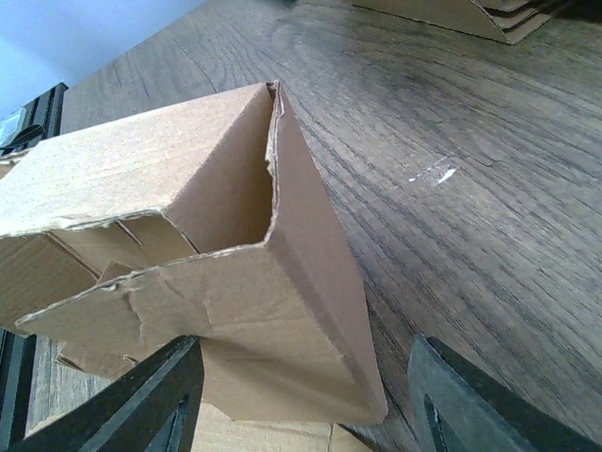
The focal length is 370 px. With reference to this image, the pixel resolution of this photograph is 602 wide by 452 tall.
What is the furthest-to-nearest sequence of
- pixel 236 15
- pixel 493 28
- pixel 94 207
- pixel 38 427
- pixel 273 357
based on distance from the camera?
pixel 236 15 → pixel 493 28 → pixel 38 427 → pixel 273 357 → pixel 94 207

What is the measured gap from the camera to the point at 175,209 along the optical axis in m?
0.07

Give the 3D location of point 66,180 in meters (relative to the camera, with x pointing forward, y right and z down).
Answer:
(0.099, -0.064, -0.012)

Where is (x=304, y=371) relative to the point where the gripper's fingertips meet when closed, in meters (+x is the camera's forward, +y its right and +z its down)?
(0.012, 0.000, 0.008)

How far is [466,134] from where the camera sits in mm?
200

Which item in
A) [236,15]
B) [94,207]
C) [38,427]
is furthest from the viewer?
[236,15]

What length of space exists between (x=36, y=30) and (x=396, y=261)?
622 mm

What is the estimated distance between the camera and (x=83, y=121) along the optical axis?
43.5 centimetres

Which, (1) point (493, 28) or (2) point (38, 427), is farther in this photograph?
(1) point (493, 28)

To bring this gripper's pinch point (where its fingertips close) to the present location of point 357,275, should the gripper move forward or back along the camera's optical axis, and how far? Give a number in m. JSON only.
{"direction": "forward", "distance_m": 0.061}

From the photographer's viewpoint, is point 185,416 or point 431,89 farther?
point 431,89

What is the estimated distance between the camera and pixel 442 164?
7.65 inches

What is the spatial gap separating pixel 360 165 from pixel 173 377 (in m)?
0.17

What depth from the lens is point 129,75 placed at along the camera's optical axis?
467 mm

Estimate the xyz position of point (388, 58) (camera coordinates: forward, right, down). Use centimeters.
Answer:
(27.1, 6.6, -12.4)

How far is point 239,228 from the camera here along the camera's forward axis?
9.2cm

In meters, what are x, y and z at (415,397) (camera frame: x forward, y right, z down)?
(0.092, 0.029, 0.043)

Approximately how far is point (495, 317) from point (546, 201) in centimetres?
6.1

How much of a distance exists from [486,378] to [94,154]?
11.3 centimetres

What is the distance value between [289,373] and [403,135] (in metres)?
0.16

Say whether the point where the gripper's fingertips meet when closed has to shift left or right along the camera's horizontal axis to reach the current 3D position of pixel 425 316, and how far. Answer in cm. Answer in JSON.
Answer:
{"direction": "right", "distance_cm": 5.1}

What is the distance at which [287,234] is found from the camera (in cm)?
7.3

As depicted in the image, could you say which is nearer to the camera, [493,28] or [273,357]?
[273,357]

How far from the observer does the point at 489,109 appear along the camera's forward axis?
0.20 m

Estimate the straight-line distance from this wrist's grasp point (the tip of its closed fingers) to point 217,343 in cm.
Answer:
2.4

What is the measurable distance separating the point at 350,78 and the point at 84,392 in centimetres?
26.4

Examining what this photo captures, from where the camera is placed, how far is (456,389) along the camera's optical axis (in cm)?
6.8
